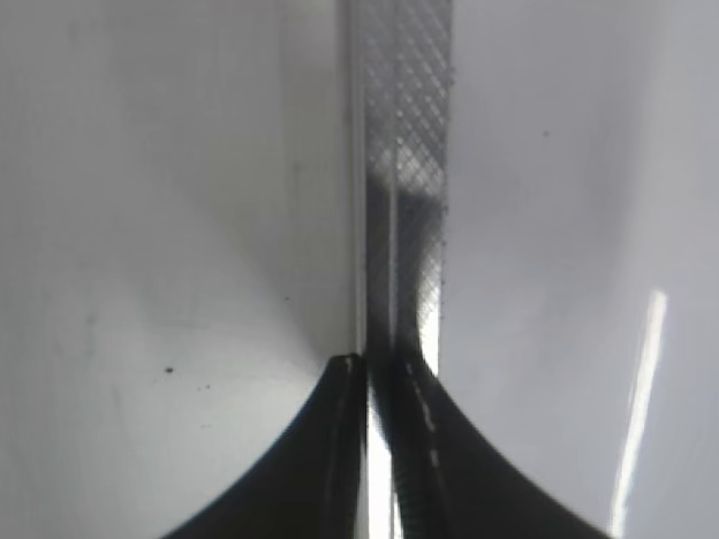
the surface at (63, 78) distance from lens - 0.098 m
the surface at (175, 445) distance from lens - 0.129 m
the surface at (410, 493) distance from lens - 0.094 m
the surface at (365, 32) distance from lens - 0.098 m
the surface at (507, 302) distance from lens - 0.123 m
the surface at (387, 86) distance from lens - 0.101 m
